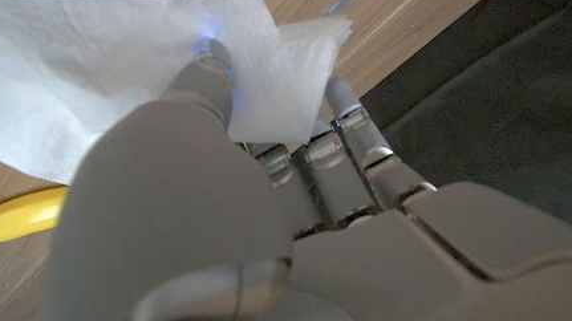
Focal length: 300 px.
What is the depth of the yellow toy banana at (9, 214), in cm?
26.8
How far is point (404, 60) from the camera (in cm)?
47.3
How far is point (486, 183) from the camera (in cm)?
41.3
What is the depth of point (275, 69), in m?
0.13
